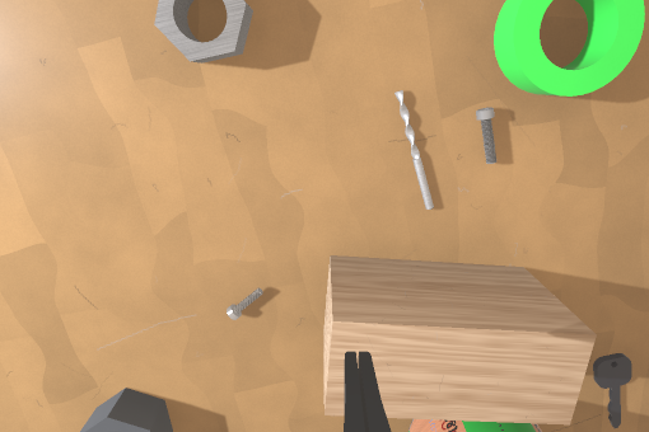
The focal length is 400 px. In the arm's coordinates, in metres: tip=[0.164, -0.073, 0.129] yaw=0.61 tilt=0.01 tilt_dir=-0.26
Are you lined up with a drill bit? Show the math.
Drill bit: pixel (415, 153)
Going straight down, the gripper lands at: (341, 233)
Gap right in the image ≈ 0.033 m
Gap up in the image ≈ 0.043 m
Image right, in the arm's axes = (cos(yaw), sin(yaw)) = (cos(0.61), sin(0.61)) = (0.820, 0.573)
Image up, in the arm's axes = (-sin(yaw), cos(yaw)) = (-0.573, 0.820)
Move = gap right · image right + gap up · image up = 0.033 · (0.820, 0.573) + 0.043 · (-0.573, 0.820) = (0.002, 0.054) m
Target = tip + move = (0.164, -0.073) + (0.002, 0.054) = (0.166, -0.019) m
Distance to move = √(0.002² + 0.054²) = 0.054 m
Lined up (within 0.02 m)? 0.054 ≥ 0.02, so no
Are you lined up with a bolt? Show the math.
Bolt: pixel (237, 309)
Going straight down, the gripper lands at: (341, 233)
Gap right in the image ≈ -0.052 m
Gap up in the image ≈ -0.039 m
Image right, in the arm's axes = (cos(yaw), sin(yaw)) = (cos(0.61), sin(0.61)) = (0.820, 0.573)
Image up, in the arm's axes = (-sin(yaw), cos(yaw)) = (-0.573, 0.820)
Move = gap right · image right + gap up · image up = -0.052 · (0.820, 0.573) + (-0.039) · (-0.573, 0.820) = (-0.020, -0.062) m
Target = tip + move = (0.164, -0.073) + (-0.020, -0.062) = (0.144, -0.135) m
Distance to move = √((-0.020)² + (-0.062)²) = 0.065 m
Lined up (within 0.02 m)? 0.065 ≥ 0.02, so no
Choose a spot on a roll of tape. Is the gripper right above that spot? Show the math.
Roll of tape: pixel (606, 26)
Going straight down, the gripper lands at: (341, 233)
Gap right in the image ≈ 0.107 m
Gap up in the image ≈ 0.099 m
Image right, in the arm's axes = (cos(yaw), sin(yaw)) = (cos(0.61), sin(0.61)) = (0.820, 0.573)
Image up, in the arm's axes = (-sin(yaw), cos(yaw)) = (-0.573, 0.820)
Move = gap right · image right + gap up · image up = 0.107 · (0.820, 0.573) + 0.099 · (-0.573, 0.820) = (0.031, 0.142) m
Target = tip + move = (0.164, -0.073) + (0.031, 0.142) = (0.195, 0.069) m
Distance to move = √(0.031² + 0.142²) = 0.145 m
Lined up (within 0.02 m)? 0.145 ≥ 0.02, so no
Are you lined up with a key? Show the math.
Key: pixel (612, 379)
Going straight down, the gripper lands at: (341, 233)
Gap right in the image ≈ 0.157 m
Gap up in the image ≈ -0.085 m
Image right, in the arm's axes = (cos(yaw), sin(yaw)) = (cos(0.61), sin(0.61)) = (0.820, 0.573)
Image up, in the arm's axes = (-sin(yaw), cos(yaw)) = (-0.573, 0.820)
Move = gap right · image right + gap up · image up = 0.157 · (0.820, 0.573) + (-0.085) · (-0.573, 0.820) = (0.177, 0.020) m
Target = tip + move = (0.164, -0.073) + (0.177, 0.020) = (0.341, -0.053) m
Distance to move = √(0.177² + 0.020²) = 0.178 m
Lined up (within 0.02 m)? 0.178 ≥ 0.02, so no
